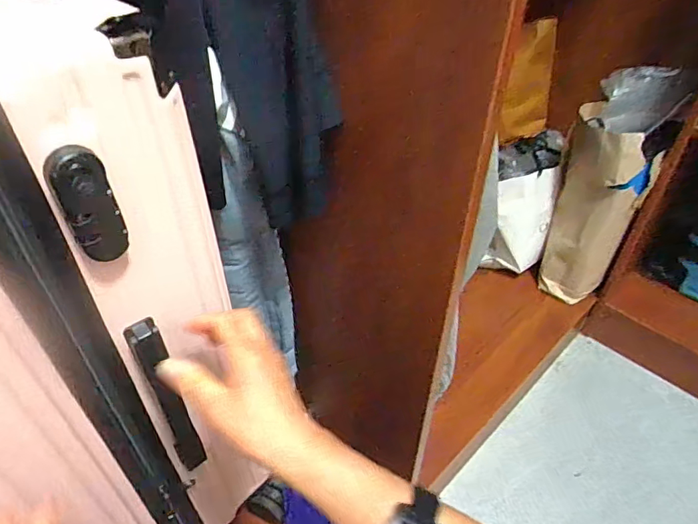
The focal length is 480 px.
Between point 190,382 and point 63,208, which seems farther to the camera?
point 190,382

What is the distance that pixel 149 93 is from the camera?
31.0 cm

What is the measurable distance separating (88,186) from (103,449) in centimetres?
26.2

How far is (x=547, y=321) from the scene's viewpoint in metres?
1.141

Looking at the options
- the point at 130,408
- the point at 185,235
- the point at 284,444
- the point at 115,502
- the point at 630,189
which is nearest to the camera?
the point at 284,444

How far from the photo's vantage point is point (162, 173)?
342 millimetres

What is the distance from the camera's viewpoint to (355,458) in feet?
1.112

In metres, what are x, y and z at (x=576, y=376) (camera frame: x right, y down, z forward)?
(0.530, 0.268, 1.123)

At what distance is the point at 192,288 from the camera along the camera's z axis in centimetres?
41.4

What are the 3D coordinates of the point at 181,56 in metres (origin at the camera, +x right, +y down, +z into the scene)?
(-0.132, -0.162, 0.379)

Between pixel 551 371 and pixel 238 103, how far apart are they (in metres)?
1.000

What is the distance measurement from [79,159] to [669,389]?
1197mm

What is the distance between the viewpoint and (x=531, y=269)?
1130 mm

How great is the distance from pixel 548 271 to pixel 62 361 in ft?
3.277

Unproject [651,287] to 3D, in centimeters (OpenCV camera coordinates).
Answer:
(68.8, 5.7, 109.3)

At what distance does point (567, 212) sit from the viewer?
1002 mm

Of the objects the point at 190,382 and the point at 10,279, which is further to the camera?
the point at 190,382

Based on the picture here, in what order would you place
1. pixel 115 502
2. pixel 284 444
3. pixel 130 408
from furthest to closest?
pixel 115 502, pixel 130 408, pixel 284 444

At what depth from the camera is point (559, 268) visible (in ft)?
3.516

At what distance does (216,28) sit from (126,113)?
12.2 centimetres

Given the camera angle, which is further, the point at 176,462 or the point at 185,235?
the point at 176,462

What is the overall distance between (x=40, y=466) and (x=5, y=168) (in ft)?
0.850

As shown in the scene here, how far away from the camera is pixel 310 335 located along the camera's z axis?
0.748 meters
